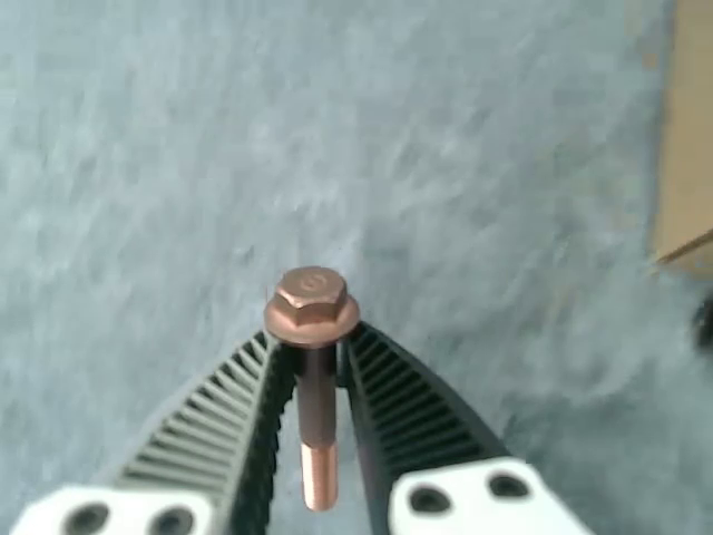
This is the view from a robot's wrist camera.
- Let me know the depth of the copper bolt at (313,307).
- about 0.113 metres
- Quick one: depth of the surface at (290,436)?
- about 0.175 metres
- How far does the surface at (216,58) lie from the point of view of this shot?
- about 0.239 metres
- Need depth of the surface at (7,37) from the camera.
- about 0.265 metres
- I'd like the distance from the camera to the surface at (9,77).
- about 0.256 metres
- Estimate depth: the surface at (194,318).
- about 0.200 metres
